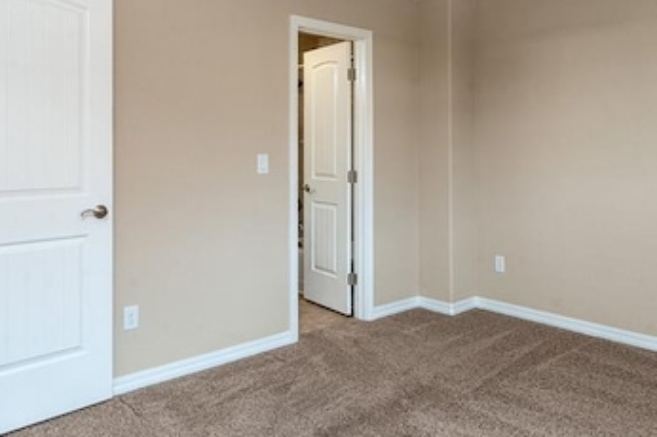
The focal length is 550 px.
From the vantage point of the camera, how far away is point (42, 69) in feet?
7.87

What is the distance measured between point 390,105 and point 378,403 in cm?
223

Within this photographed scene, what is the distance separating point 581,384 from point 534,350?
0.50 m

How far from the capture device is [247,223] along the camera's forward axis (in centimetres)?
338

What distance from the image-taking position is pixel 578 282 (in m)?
3.80

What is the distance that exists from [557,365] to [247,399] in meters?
1.75

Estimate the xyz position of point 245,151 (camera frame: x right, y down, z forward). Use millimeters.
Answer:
(-497, -418, 3312)

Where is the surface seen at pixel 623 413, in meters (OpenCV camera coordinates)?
(1.38, 0.89, 2.66)

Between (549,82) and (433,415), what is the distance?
243 cm

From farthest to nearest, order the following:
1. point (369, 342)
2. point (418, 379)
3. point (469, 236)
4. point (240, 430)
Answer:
point (469, 236) → point (369, 342) → point (418, 379) → point (240, 430)

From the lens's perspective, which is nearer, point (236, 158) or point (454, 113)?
point (236, 158)

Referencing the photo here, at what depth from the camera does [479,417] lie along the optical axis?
2638 mm

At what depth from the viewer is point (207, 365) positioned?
3.24 m

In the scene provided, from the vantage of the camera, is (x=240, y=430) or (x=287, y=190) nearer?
(x=240, y=430)

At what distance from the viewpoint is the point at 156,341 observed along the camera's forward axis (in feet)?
10.00

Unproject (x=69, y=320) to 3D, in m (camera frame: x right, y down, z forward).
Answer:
(-1.19, 0.45, 2.61)

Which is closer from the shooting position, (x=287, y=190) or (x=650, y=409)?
(x=650, y=409)

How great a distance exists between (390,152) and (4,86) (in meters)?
2.63

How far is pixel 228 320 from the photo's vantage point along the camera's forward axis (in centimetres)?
335

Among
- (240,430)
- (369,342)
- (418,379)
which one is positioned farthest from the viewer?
(369,342)

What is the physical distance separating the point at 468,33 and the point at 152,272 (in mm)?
2925

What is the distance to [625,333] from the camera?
359cm

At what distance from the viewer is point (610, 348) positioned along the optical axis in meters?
3.50
